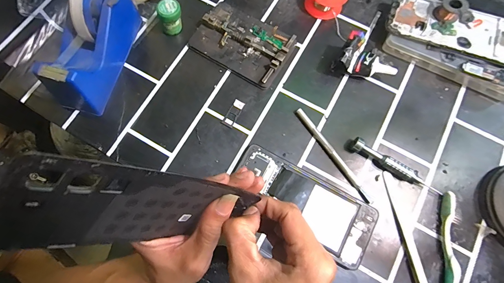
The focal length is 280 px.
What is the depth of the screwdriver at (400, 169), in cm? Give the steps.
Opposite edges: (348, 140), (441, 192)
True size parallel to the image plane ≈ 12.8 cm
Size in pixels = √((441 - 348)² + (192 - 140)²) = 107 px
Distance from the camera = focal length · true size / size in pixels = 280 · 12.8 / 107 = 33.5 cm
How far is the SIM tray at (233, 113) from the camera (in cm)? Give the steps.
Opposite edges: (240, 101), (225, 125)
True size parallel to the image plane ≈ 3.7 cm
Size in pixels = √((240 - 225)² + (125 - 101)²) = 28 px
Distance from the camera = focal length · true size / size in pixels = 280 · 3.7 / 28 = 37.0 cm
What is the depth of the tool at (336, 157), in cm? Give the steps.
Opposite edges: (297, 109), (370, 203)
True size parallel to the image plane ≈ 14.6 cm
Size in pixels = √((370 - 297)² + (203 - 109)²) = 119 px
Distance from the camera = focal length · true size / size in pixels = 280 · 14.6 / 119 = 34.4 cm
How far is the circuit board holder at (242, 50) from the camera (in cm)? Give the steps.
Opposite edges: (200, 19), (283, 64)
True size parallel to the image plane ≈ 13.0 cm
Size in pixels = √((283 - 200)² + (64 - 19)²) = 94 px
Distance from the camera = focal length · true size / size in pixels = 280 · 13.0 / 94 = 38.7 cm
